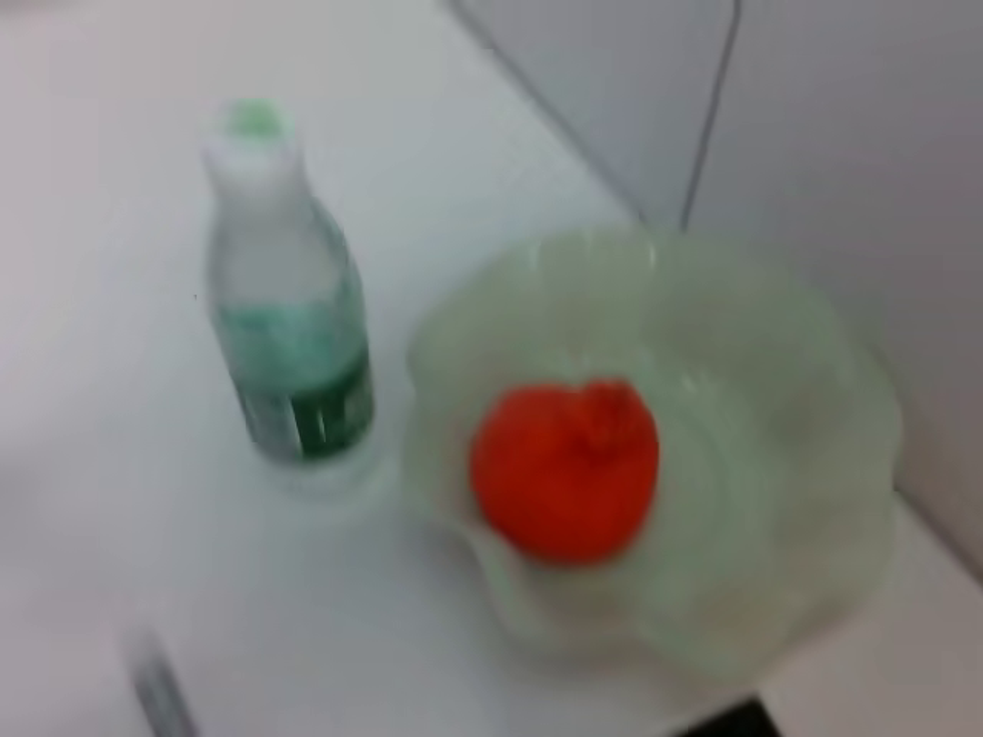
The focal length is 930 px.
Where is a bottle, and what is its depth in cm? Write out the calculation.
Pixel: (294, 346)
Opposite edges: (208, 292), (357, 269)
Size in pixels = √((357 - 208)² + (292 - 269)²) = 151 px
True size ≈ 5.7 cm
Distance from the camera = focal length × true size / size in pixels = 930 × 5.7 / 151 = 35.1 cm
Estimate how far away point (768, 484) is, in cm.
44.3
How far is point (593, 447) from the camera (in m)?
0.38
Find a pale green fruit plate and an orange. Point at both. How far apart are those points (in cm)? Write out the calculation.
Pale green fruit plate: at (799, 386), depth ≈ 44.3 cm
Orange: at (567, 469), depth ≈ 38.7 cm
Gap in the image plane ≈ 11.9 cm
Depth gap = 44.3 - 38.7 = 5.6 cm
Total distance = √(gap in the image plane² + depth gap²) = √(11.9² + 5.6²) = 13.2 cm
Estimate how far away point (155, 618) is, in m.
0.40
